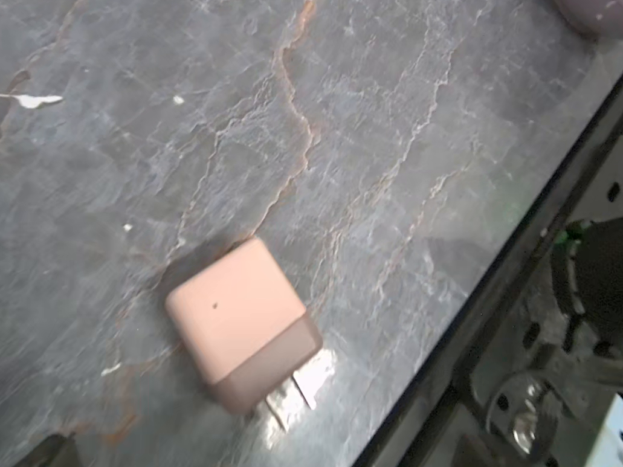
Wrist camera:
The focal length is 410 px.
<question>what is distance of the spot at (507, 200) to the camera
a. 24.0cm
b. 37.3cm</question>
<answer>a</answer>
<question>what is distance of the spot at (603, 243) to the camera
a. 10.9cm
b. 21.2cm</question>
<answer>b</answer>
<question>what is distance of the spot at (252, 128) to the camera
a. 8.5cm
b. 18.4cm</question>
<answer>b</answer>
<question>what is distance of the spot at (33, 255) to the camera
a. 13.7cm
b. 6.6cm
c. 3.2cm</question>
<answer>a</answer>
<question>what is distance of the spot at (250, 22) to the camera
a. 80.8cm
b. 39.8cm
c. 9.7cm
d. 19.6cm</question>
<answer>d</answer>
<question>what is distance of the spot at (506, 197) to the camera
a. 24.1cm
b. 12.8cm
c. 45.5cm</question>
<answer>a</answer>
